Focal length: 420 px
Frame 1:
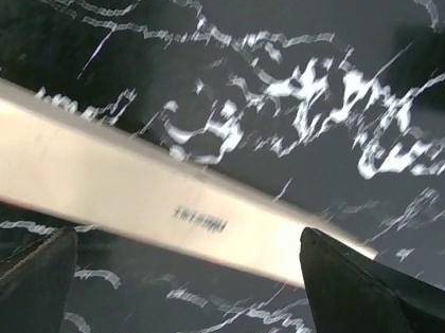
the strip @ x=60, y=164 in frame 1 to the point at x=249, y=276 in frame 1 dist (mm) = 155
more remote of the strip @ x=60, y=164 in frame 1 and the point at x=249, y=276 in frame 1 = point at x=249, y=276 in frame 1
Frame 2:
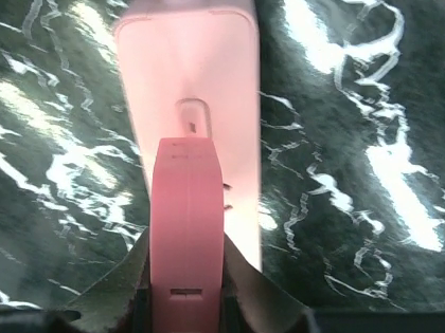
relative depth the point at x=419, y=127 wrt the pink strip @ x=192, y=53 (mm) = 47
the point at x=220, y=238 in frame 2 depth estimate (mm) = 96
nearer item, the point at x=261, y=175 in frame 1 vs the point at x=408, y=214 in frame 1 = point at x=261, y=175 in frame 1
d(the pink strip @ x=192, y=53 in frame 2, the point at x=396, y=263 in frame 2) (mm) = 172
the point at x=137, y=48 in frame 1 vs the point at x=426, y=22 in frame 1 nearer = point at x=137, y=48 in frame 1
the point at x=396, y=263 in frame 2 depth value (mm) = 232
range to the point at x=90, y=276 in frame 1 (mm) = 194
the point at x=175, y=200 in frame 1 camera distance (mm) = 150
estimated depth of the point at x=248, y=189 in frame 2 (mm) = 162
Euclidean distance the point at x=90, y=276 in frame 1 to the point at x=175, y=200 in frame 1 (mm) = 76
